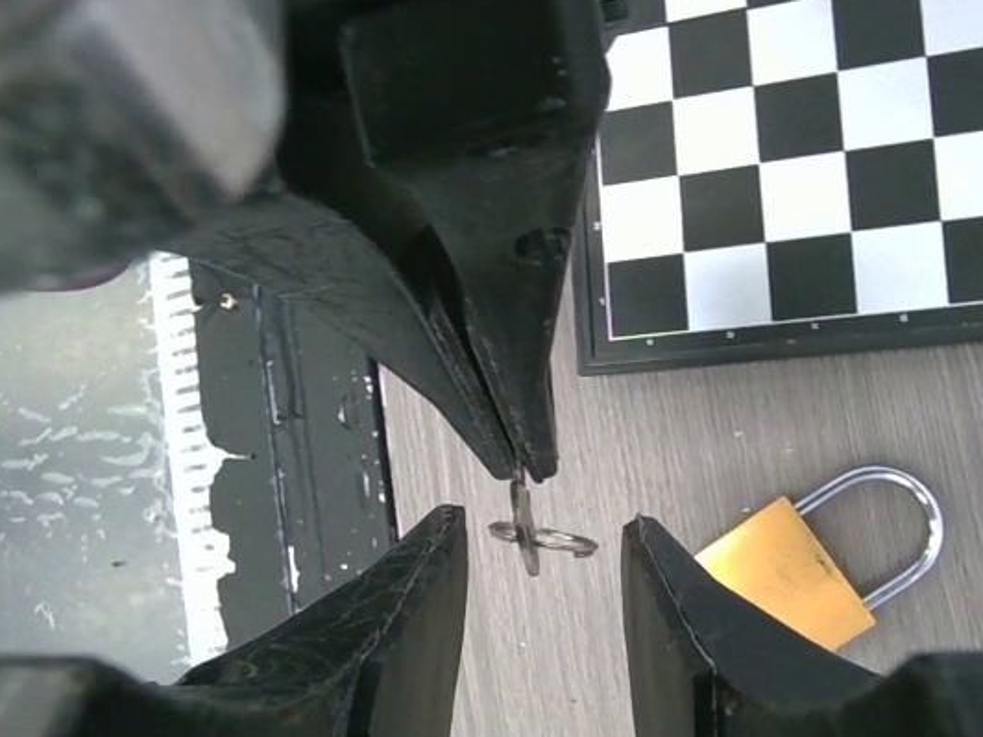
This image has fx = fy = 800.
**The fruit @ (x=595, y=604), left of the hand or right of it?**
Not in view.

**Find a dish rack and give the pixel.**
Can't see any dish rack.

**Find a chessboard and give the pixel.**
(x=954, y=157)

